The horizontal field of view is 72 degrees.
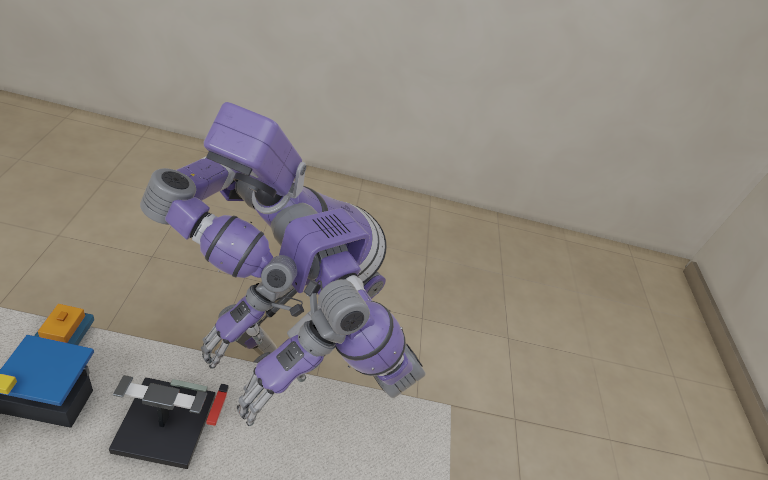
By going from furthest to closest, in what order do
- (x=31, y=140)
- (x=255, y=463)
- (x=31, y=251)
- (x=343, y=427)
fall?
(x=31, y=140) → (x=31, y=251) → (x=343, y=427) → (x=255, y=463)

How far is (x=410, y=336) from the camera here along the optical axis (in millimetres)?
2394

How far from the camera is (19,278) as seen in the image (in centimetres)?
216.6

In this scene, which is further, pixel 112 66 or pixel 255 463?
pixel 112 66

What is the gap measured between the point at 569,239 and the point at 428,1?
1.60 metres

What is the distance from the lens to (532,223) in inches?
126.53

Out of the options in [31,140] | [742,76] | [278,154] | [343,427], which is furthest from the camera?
[31,140]

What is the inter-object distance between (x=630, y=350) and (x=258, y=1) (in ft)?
8.13

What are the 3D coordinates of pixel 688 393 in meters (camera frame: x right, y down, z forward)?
(1.440, 0.726, 2.516)

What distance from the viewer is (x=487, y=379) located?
7.606 feet

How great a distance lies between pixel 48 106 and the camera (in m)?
3.00

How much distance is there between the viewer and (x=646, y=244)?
3.26 m

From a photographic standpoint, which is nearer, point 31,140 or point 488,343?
point 488,343

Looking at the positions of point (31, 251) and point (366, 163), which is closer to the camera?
point (31, 251)

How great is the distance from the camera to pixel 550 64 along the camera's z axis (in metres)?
2.58

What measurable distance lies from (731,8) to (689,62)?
0.864ft

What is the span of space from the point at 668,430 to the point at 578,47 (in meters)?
1.79

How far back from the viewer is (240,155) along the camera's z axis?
0.98 meters

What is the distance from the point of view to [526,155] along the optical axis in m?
2.93

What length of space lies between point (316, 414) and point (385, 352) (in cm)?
43.7

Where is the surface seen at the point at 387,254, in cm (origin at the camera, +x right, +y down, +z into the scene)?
(1.8, 7.5, 274.2)

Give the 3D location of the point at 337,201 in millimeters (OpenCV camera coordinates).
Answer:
(-131, -109, 1503)

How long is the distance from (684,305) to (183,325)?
103.40 inches
